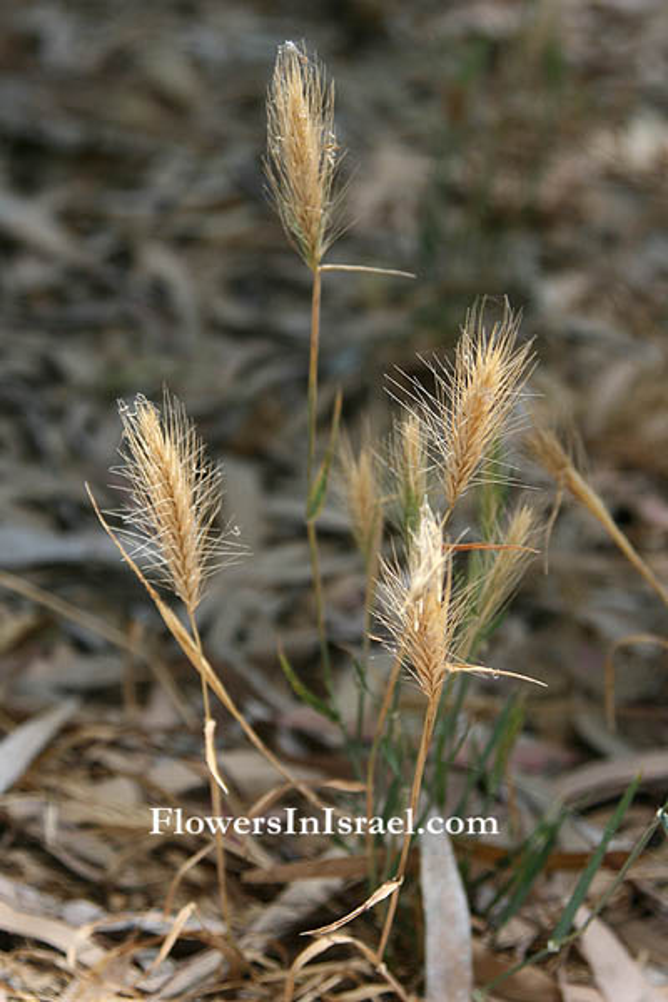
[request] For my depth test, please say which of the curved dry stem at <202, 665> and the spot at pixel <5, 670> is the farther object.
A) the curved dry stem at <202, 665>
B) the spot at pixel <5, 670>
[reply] B)
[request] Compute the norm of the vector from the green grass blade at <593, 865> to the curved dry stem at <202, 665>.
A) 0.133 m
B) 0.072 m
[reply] A)
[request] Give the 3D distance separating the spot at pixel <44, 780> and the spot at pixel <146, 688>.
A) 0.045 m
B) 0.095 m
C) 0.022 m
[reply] B)
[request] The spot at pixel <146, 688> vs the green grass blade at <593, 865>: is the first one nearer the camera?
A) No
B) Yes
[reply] A)
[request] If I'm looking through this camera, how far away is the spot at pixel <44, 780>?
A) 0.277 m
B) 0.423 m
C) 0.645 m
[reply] C)
